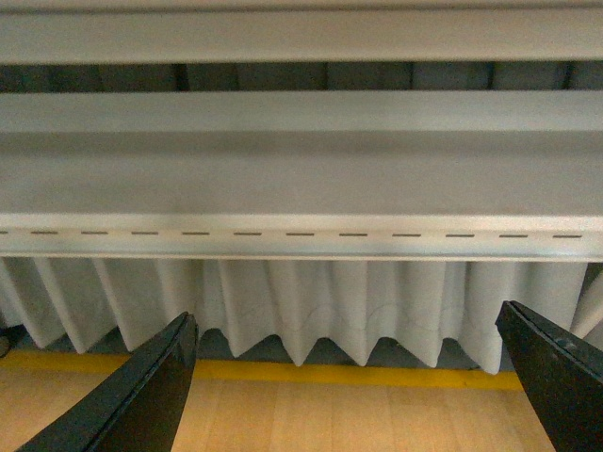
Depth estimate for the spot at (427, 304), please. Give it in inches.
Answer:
30.7 in
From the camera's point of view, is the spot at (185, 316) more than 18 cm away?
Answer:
no
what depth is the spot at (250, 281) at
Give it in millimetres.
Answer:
819 mm
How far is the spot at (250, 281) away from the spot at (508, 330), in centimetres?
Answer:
74.8 cm
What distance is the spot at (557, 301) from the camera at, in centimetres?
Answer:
73.4 cm
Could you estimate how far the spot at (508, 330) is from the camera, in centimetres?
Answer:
9.4 cm
